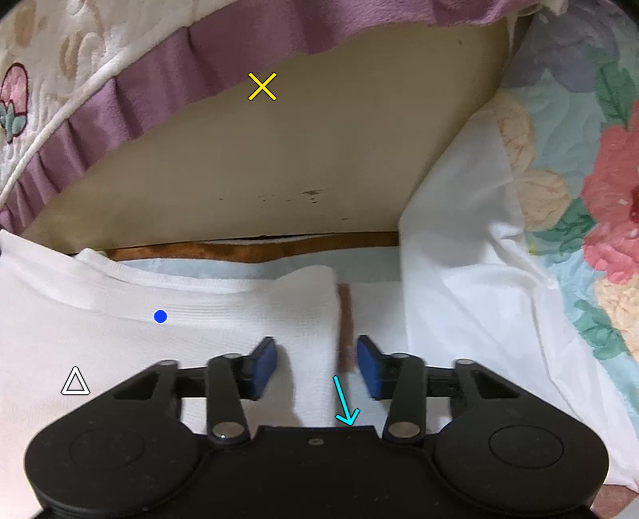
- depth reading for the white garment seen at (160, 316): 19.9 centimetres.
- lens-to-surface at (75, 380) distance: 15.7 centimetres.
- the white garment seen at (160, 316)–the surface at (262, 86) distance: 17.0 centimetres.
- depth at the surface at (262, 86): 14.0 centimetres.
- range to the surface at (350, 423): 14.3 centimetres.
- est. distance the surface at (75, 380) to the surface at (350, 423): 19.5 centimetres.
